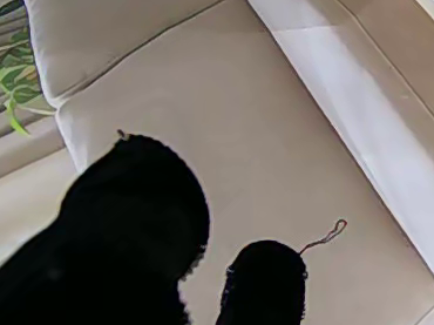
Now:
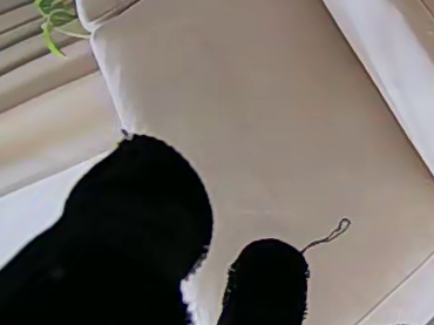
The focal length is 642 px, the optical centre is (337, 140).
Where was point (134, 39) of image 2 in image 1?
[100, 114]
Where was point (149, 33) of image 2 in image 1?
[116, 107]
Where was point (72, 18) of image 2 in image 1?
[36, 94]
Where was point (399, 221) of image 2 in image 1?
[380, 290]
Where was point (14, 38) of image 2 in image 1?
out of view
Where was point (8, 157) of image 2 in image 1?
out of view
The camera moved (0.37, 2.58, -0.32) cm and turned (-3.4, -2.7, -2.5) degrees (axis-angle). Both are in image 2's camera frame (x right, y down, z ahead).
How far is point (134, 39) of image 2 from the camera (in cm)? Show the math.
Match in image 1: (100, 114)
Lens distortion: small
Corrected for the turn = (100, 114) rotated by (3.4, 2.7, 2.5) degrees = (135, 67)
Shift in y = 67 - 39 = 28 px
Pixels from centre = 67 - 140 = -73 px
Depth = (focal length * move down - pixels from centre * move ahead) / shift = (642 * 2.58 - (-73) * (-0.32)) / 28 = (1656.36 - 23.36) / 28 = 1633 / 28 = 58.3 cm
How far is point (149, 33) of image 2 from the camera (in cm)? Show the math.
Match in image 1: (116, 107)
Lens distortion: small
Corrected for the turn = (116, 107) rotated by (3.4, 2.7, 2.5) degrees = (151, 61)
Shift in y = 61 - 33 = 28 px
Pixels from centre = 61 - 140 = -79 px
Depth = (focal length * move down - pixels from centre * move ahead) / shift = (642 * 2.58 - (-79) * (-0.32)) / 28 = (1656.36 - 25.28) / 28 = 1631.08 / 28 = 58.3 cm
